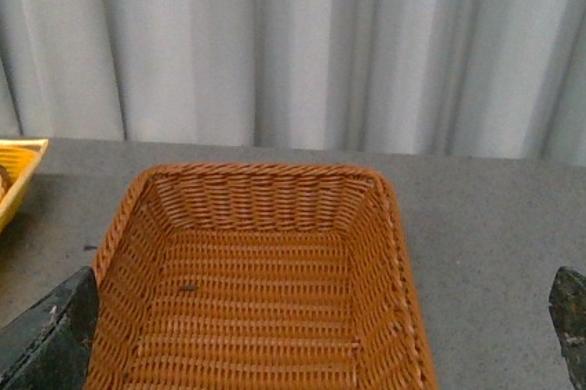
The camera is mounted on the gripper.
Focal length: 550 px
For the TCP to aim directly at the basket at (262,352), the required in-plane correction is 0.013 meters to the left and 0.266 meters down.
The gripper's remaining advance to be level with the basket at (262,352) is 0.211 meters.
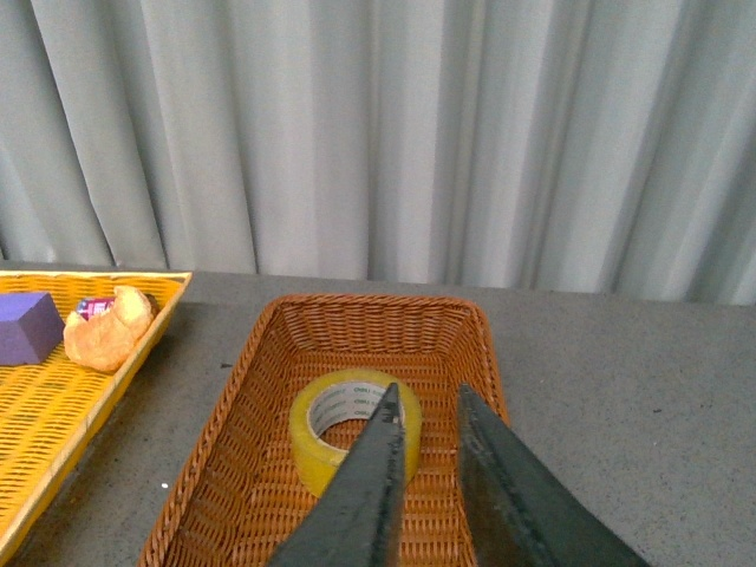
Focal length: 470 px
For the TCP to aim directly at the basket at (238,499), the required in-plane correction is 0.119 meters to the left and 0.258 meters down.
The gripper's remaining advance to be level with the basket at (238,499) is 0.160 meters.
